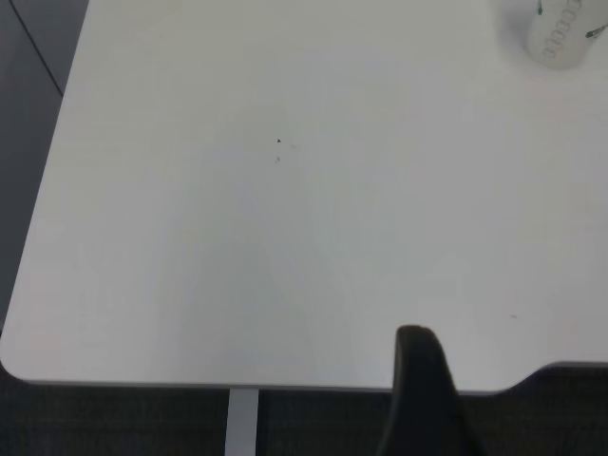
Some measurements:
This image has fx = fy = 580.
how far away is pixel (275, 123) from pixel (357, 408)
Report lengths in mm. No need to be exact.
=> roughly 905 millimetres
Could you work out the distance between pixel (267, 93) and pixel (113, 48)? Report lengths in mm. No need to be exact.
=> Best guess: 169 millimetres.
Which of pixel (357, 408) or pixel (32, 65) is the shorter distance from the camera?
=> Pixel (32, 65) is the nearer one.
